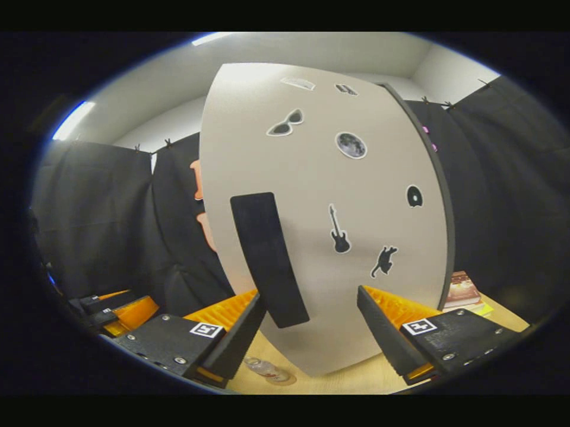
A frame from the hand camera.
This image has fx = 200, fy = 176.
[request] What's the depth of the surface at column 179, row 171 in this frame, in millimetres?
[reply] 749
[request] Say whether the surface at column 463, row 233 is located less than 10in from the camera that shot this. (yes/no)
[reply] no
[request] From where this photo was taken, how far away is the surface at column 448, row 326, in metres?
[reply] 0.047
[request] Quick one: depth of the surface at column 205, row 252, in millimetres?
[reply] 723
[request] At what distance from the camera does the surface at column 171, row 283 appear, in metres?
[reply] 0.707
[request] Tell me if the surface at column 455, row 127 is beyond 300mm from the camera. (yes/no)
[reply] yes
